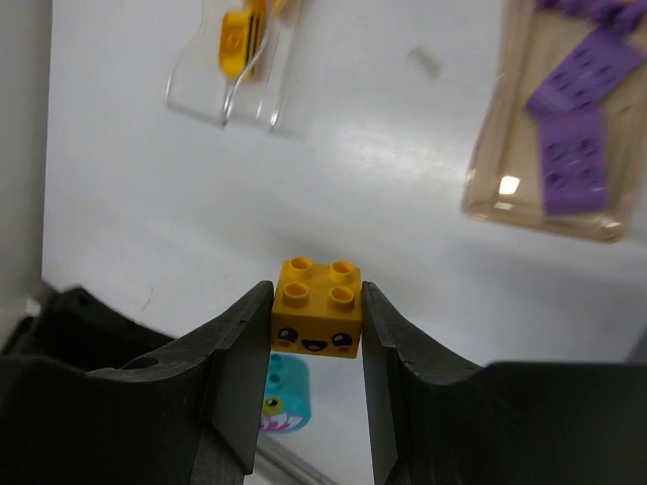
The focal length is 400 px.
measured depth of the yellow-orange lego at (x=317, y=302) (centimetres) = 14
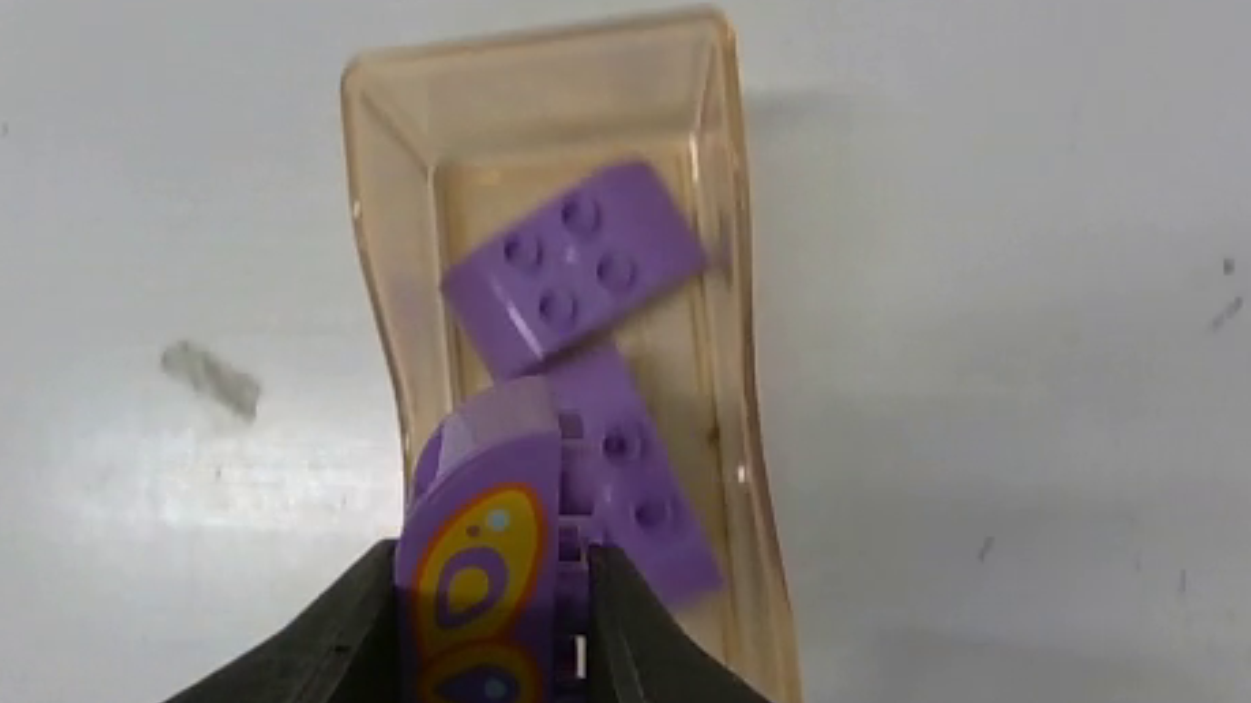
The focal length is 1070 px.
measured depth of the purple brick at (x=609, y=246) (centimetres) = 25
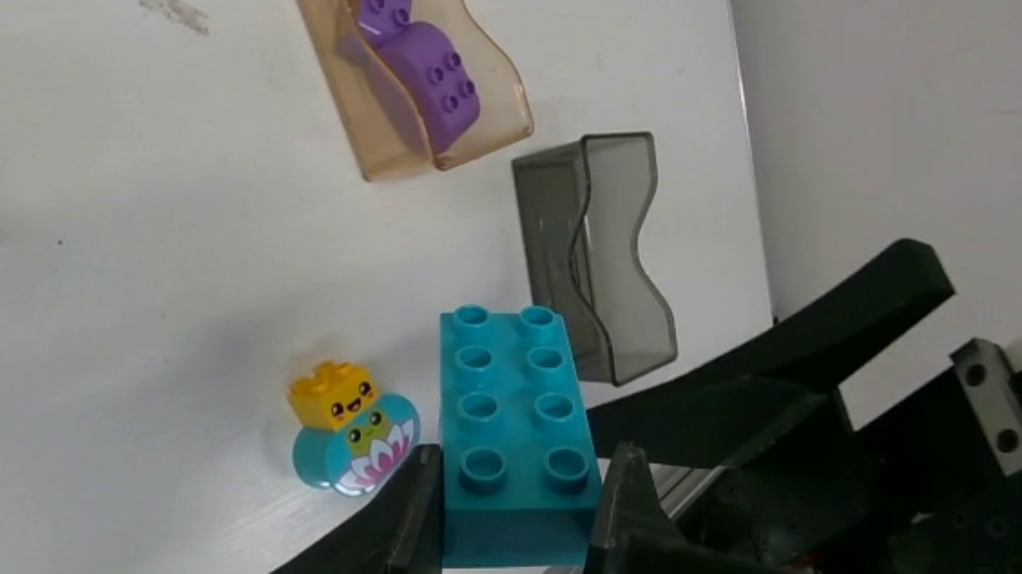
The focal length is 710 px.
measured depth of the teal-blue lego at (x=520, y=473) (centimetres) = 14
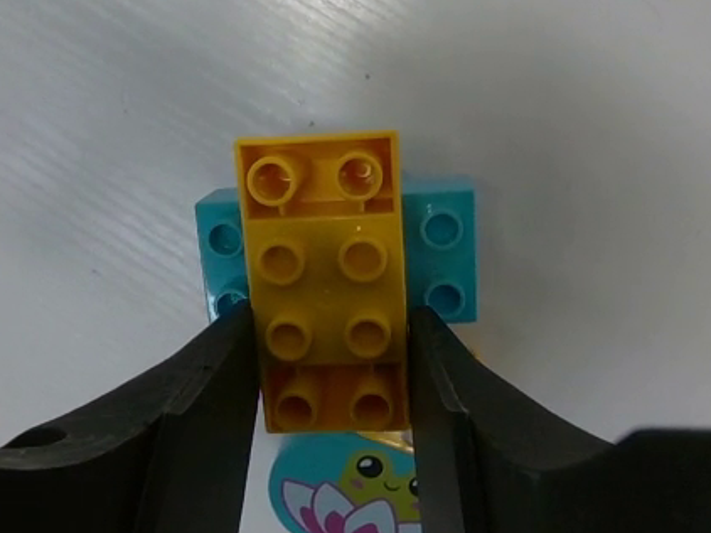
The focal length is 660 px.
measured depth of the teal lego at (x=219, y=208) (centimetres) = 15
